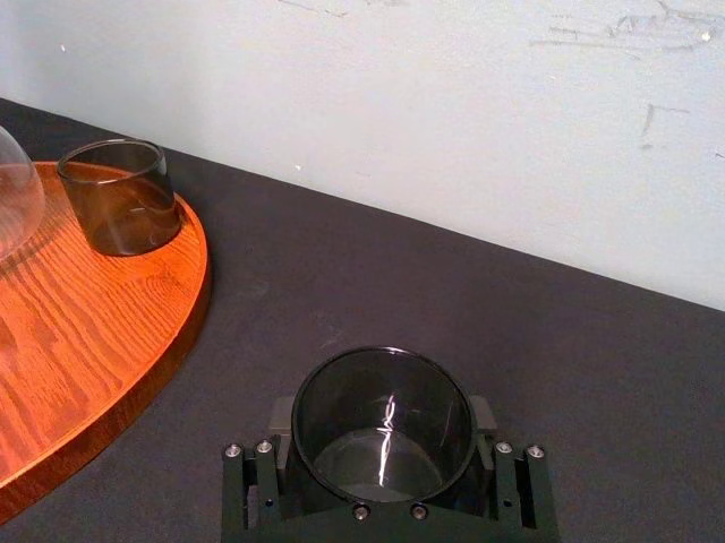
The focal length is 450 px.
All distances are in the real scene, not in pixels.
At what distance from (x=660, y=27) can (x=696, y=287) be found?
0.567 feet

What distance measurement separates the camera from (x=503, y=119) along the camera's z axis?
0.30m

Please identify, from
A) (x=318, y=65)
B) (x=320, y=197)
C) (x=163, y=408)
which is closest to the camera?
(x=163, y=408)

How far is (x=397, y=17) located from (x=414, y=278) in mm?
178

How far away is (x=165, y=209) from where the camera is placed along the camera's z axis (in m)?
0.32

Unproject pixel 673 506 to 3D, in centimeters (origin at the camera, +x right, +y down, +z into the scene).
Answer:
(13.5, 10.0, 19.4)

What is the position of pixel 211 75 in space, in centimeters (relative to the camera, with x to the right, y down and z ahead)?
(-13.8, -18.3, 39.8)

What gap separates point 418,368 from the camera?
7.08 inches

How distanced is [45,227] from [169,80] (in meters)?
0.18

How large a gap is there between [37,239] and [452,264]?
1.006 feet

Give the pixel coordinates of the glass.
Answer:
(382,427)

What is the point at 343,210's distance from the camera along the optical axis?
0.38 m

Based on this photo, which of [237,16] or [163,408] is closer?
[163,408]

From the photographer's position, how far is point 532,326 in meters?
0.28

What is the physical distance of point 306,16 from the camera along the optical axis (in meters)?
0.33

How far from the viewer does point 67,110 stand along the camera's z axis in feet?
1.71

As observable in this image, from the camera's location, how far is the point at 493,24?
27.7cm

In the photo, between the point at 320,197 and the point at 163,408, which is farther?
the point at 320,197
